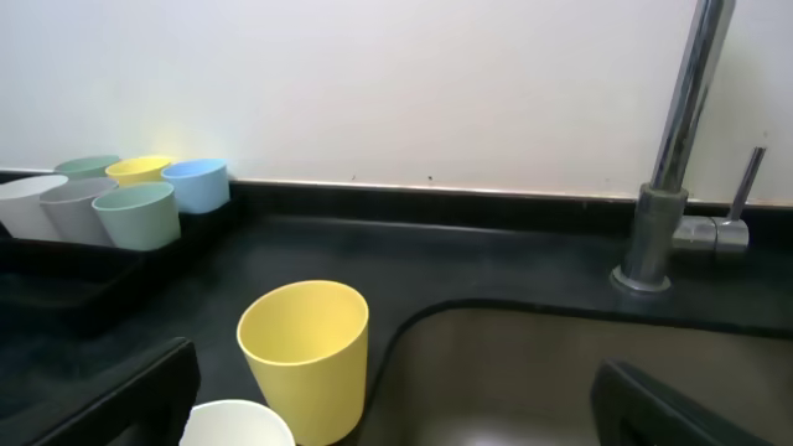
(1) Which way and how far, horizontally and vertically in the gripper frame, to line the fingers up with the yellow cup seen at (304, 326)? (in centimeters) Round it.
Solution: left by 6 / down by 11
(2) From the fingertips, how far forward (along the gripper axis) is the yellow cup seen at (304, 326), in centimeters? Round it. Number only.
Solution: 14
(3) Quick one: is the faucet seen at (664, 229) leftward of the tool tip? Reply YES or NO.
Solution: NO
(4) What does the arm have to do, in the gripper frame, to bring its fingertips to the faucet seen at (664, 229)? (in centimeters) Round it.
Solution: right by 24 / down by 10 / forward by 25
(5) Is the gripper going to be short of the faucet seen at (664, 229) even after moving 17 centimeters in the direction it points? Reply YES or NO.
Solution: YES
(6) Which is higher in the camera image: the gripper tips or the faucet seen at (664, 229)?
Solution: the faucet seen at (664, 229)
